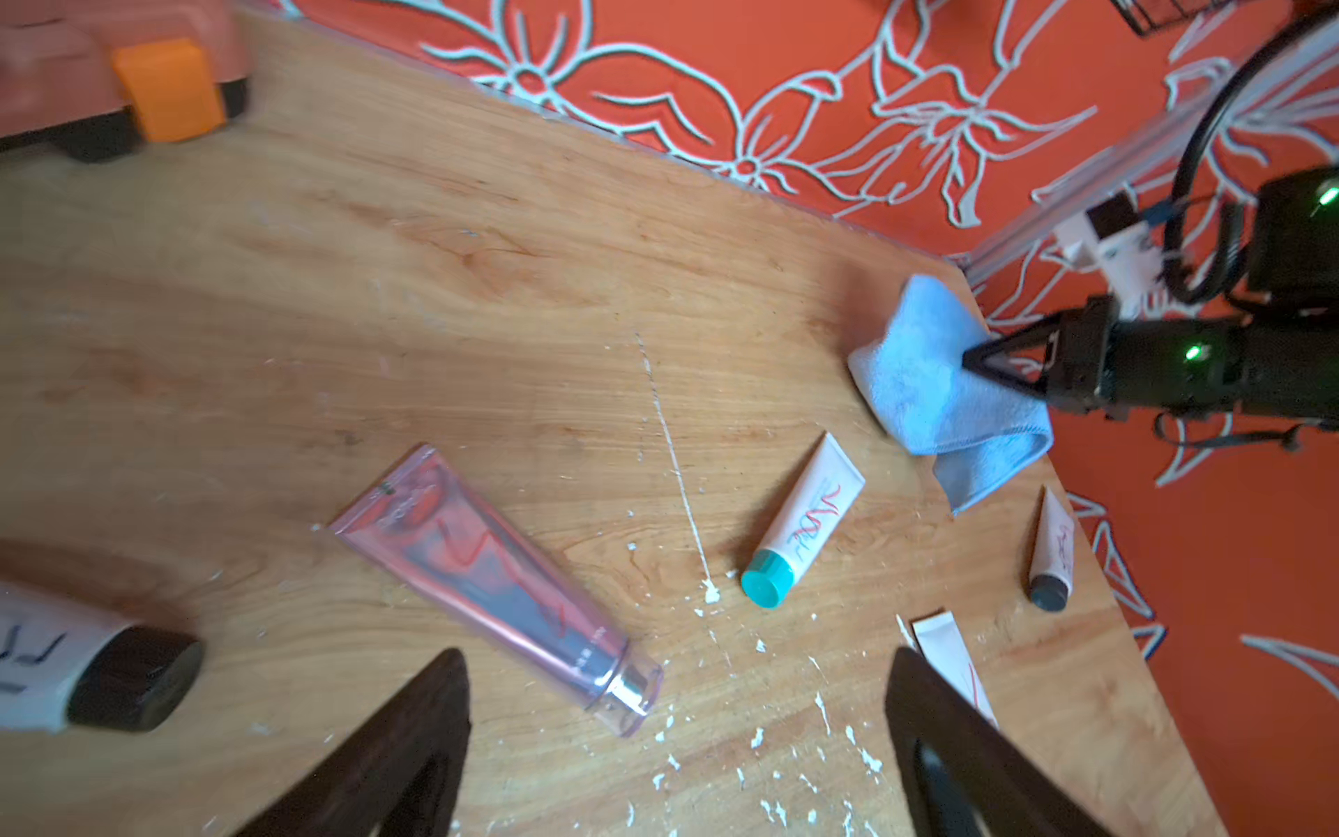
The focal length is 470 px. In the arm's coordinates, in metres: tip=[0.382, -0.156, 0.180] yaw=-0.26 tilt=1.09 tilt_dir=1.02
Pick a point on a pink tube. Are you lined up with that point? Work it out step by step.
Pink tube: at (499, 579)
Going straight down, the gripper lands at: (504, 694)
Gap right in the image ≈ -0.014 m
Gap up in the image ≈ 0.043 m
Image right, in the arm's axes = (cos(yaw), sin(yaw)) = (cos(-0.26), sin(-0.26)) = (0.966, -0.257)
Image up, in the arm's axes = (-sin(yaw), cos(yaw)) = (0.257, 0.966)
Move = gap right · image right + gap up · image up = -0.014 · (0.966, -0.257) + 0.043 · (0.257, 0.966) = (-0.002, 0.045) m
New position = tip + move = (0.382, -0.156) + (-0.002, 0.045) = (0.380, -0.111) m
Length of the move = √((-0.002)² + 0.045²) = 0.045 m
Lined up (within 0.02 m)? 0.045 ≥ 0.02, so no
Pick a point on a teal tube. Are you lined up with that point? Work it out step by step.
Teal tube: at (807, 522)
Going straight down, the gripper lands at: (504, 694)
Gap right in the image ≈ 0.177 m
Gap up in the image ≈ 0.097 m
Image right, in the arm's axes = (cos(yaw), sin(yaw)) = (cos(-0.26), sin(-0.26)) = (0.966, -0.257)
Image up, in the arm's axes = (-sin(yaw), cos(yaw)) = (0.257, 0.966)
Move = gap right · image right + gap up · image up = 0.177 · (0.966, -0.257) + 0.097 · (0.257, 0.966) = (0.196, 0.048) m
New position = tip + move = (0.382, -0.156) + (0.196, 0.048) = (0.578, -0.108) m
Length of the move = √(0.196² + 0.048²) = 0.202 m
Lined up (within 0.02 m)? 0.202 ≥ 0.02, so no
